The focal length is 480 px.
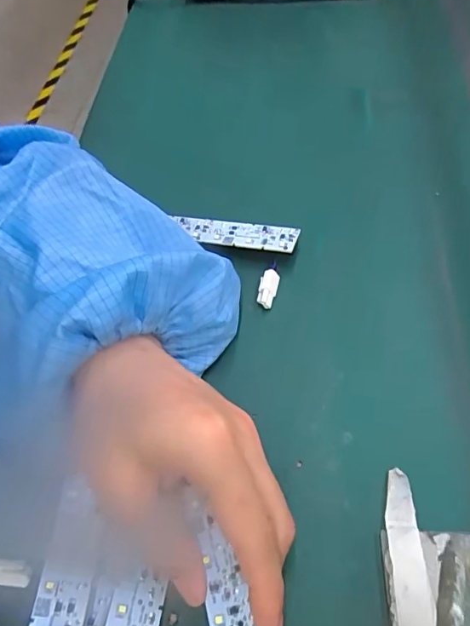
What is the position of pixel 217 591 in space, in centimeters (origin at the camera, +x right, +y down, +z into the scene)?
(-0.7, 12.0, 20.2)

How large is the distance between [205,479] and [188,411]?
0.095 feet

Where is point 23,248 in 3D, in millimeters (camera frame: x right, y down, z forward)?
(-119, -36, 279)

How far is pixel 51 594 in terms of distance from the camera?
21.9 centimetres

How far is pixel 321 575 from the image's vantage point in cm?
22.2

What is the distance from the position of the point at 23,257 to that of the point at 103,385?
10.1 cm

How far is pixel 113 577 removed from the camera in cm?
22.5

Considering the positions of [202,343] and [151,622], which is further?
[202,343]

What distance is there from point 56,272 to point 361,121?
351mm

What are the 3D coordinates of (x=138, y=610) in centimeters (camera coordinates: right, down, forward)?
(-4.4, 13.7, 21.9)

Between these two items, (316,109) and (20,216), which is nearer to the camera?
(20,216)

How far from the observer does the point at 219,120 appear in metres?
0.554

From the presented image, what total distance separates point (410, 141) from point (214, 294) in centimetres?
30.5

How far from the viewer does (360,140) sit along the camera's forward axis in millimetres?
489

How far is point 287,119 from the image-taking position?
511 millimetres

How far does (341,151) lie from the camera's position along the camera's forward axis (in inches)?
19.98

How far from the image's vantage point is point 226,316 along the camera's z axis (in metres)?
0.279

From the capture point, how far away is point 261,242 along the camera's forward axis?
327mm

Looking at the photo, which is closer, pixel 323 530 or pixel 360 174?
pixel 323 530

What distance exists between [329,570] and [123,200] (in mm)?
242

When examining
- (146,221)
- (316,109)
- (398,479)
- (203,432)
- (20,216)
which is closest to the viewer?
(203,432)

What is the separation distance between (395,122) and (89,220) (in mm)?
313

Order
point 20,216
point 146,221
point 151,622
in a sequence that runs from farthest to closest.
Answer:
1. point 146,221
2. point 20,216
3. point 151,622
